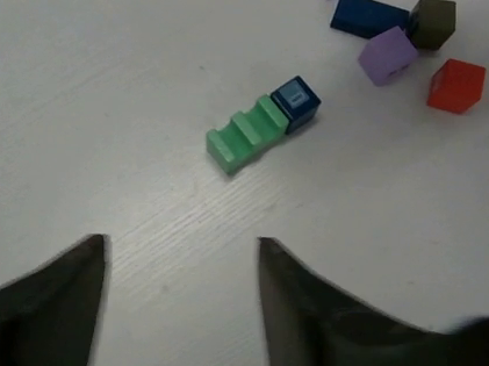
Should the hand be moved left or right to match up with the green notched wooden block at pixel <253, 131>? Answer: right
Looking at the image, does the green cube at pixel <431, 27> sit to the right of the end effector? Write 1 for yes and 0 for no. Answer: 1
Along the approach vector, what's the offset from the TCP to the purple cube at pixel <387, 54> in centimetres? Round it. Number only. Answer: 23
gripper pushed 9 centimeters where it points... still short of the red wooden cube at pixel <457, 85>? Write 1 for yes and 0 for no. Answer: 1
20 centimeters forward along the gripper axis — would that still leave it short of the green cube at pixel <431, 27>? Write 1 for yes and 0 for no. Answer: 1
